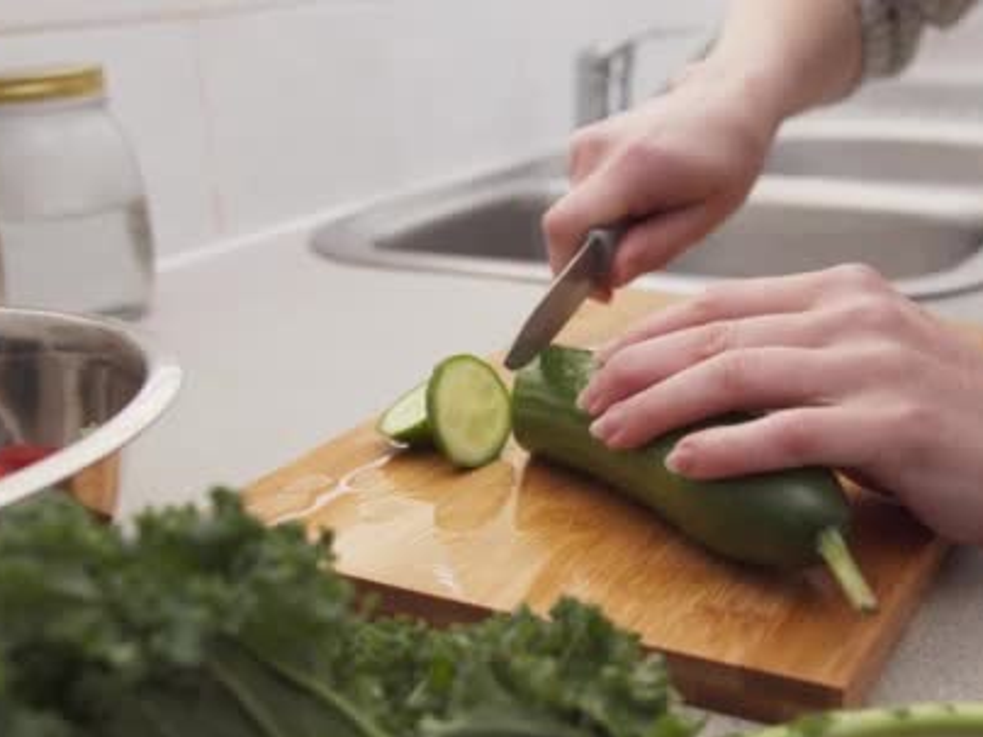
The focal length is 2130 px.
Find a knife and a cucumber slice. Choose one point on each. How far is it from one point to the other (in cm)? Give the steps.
Knife: pixel (565, 295), depth: about 95.7 cm
Cucumber slice: pixel (468, 409), depth: about 93.3 cm
Difference across the image: about 6.7 cm
Depth difference = 95.7 - 93.3 = 2.4 cm
Total distance = sqrt(difference across the image^2 + depth difference^2) = sqrt(6.7^2 + 2.4^2) = 7.1 cm
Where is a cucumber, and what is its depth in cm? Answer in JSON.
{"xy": [692, 502], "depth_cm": 82.7}
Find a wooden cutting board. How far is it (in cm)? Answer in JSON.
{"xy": [614, 555], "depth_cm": 85.0}
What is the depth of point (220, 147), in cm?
132.5
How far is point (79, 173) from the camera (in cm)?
110.5
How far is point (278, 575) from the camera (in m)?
0.628
